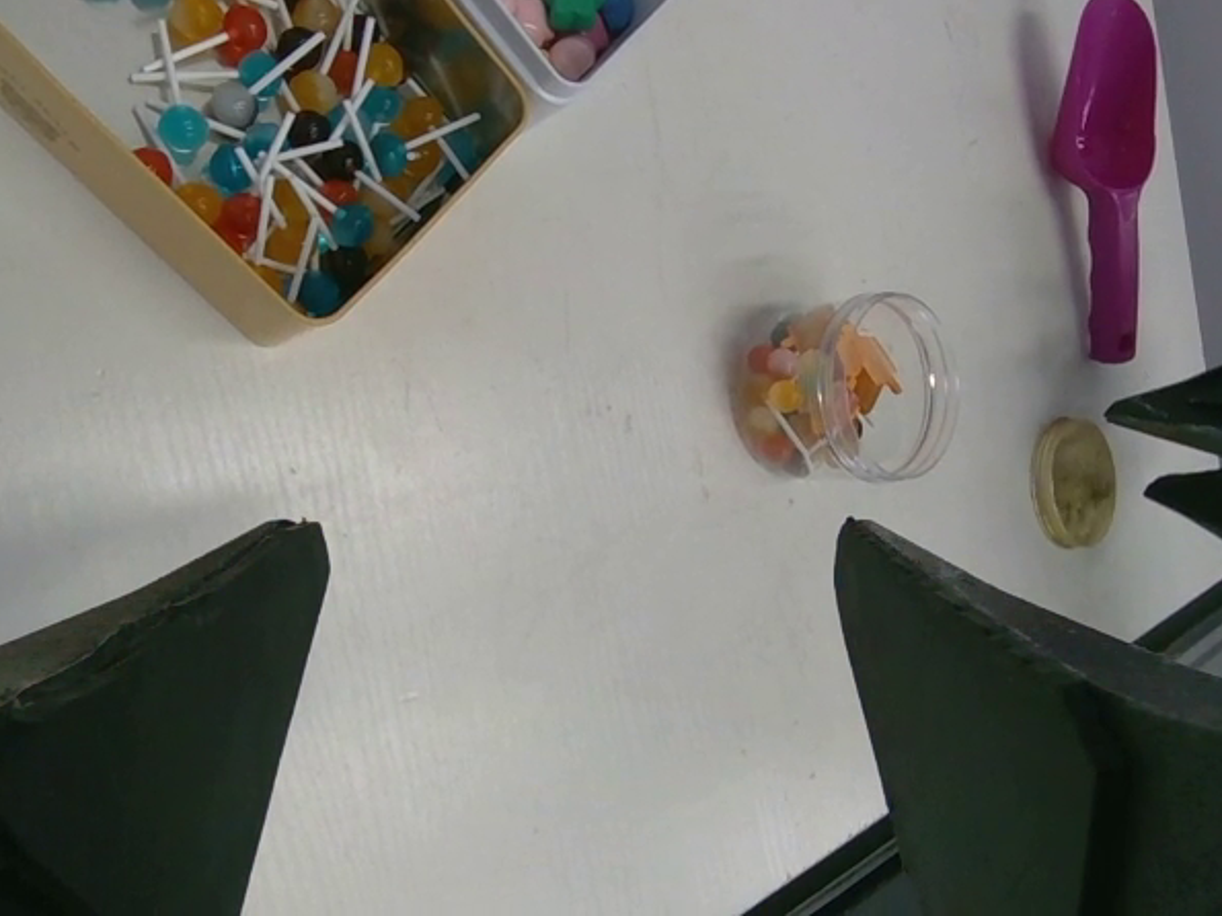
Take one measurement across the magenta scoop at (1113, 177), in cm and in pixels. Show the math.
True size: about 5.0 cm
Opposite edges: (1061, 173), (1145, 181)
Size in the image = sqrt((1145 - 1061)^2 + (181 - 173)^2) = 84 px
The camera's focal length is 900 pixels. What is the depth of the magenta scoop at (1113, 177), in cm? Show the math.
Depth = focal length * true size / size in the image = 900 * 5.0 / 84 = 53.6 cm
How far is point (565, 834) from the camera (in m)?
0.347
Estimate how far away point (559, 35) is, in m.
0.348
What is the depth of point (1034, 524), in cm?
54.3
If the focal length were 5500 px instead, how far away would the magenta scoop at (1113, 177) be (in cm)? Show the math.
Depth = focal length * true size / size in the image = 5500 * 5.0 / 84 = 327.4 cm
